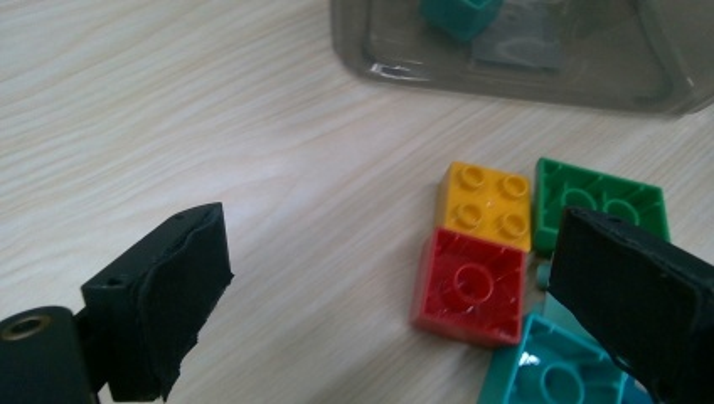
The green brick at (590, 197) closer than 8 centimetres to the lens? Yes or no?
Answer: no
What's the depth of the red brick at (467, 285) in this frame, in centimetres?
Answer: 12.5 centimetres
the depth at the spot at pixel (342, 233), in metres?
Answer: 0.148 metres
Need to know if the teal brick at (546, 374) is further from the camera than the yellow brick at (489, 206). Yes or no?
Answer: no
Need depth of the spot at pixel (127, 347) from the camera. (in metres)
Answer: 0.060 metres
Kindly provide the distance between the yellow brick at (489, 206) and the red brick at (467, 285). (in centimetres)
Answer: 3.1 centimetres
